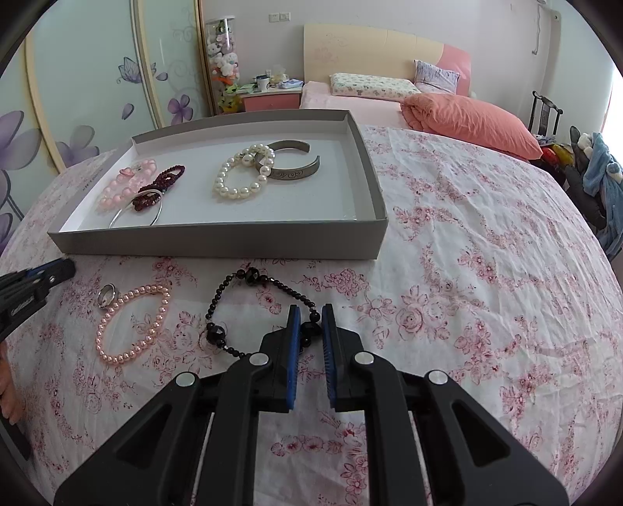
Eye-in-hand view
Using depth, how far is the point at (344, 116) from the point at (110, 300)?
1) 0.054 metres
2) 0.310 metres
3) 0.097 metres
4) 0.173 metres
2
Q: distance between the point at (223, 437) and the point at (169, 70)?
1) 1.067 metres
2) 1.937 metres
2
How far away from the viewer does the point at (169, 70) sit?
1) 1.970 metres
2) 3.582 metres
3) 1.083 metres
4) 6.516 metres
3
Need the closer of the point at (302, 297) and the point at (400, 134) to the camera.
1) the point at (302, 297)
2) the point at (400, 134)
1
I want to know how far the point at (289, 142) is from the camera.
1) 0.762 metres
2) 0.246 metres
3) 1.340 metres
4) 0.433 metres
2
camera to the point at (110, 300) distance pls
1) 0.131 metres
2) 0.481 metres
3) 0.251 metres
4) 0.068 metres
1
